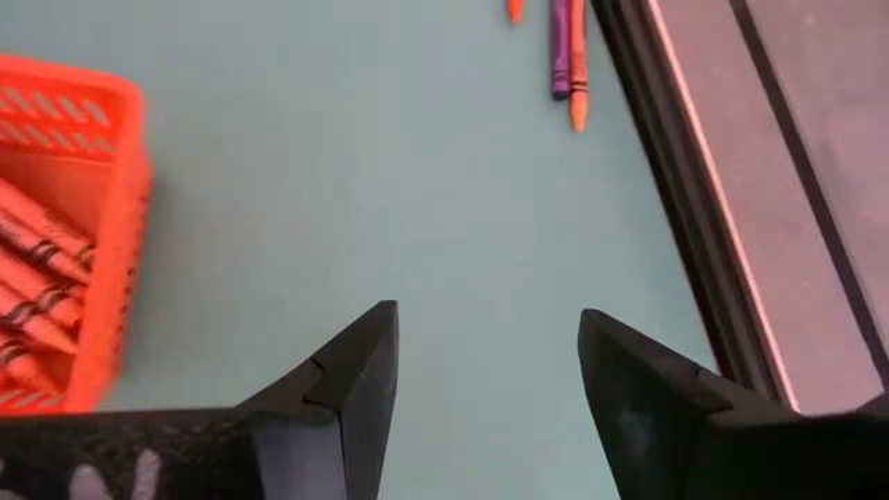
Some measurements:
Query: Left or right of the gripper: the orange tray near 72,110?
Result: I'm going with left.
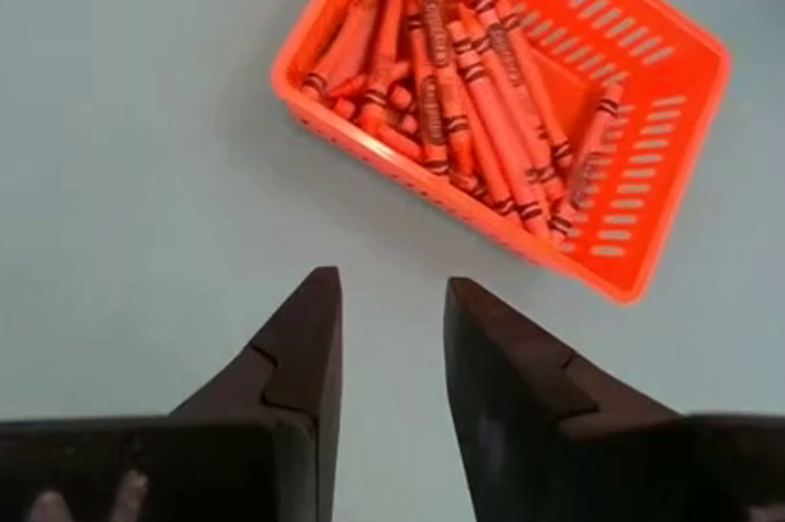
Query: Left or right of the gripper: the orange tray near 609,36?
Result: I'm going with right.
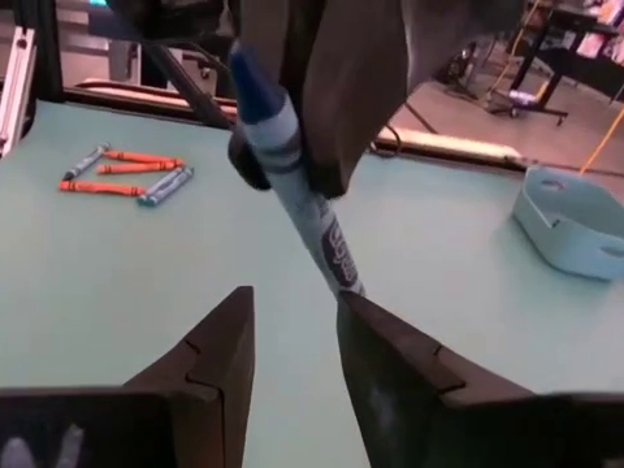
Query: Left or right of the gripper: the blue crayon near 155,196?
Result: I'm going with left.
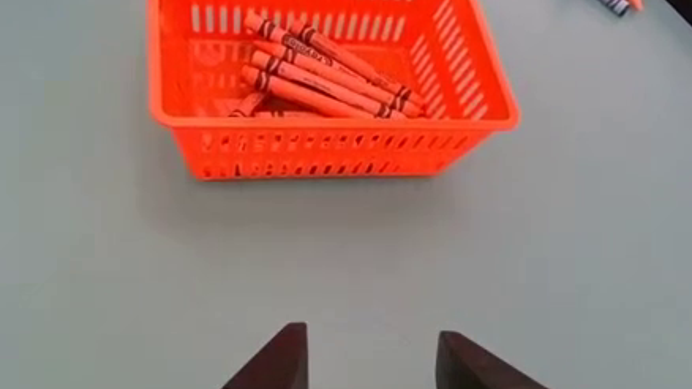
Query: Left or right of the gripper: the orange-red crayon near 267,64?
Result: I'm going with left.
